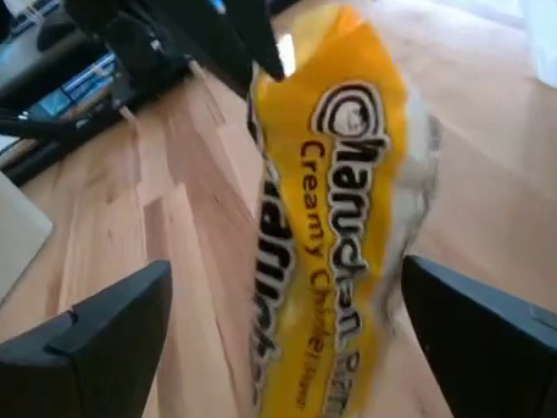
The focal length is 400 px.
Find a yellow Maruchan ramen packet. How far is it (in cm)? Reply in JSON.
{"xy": [344, 132], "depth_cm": 8.1}
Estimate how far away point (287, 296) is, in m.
0.098
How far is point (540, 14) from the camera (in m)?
0.198
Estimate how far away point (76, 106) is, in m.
0.620
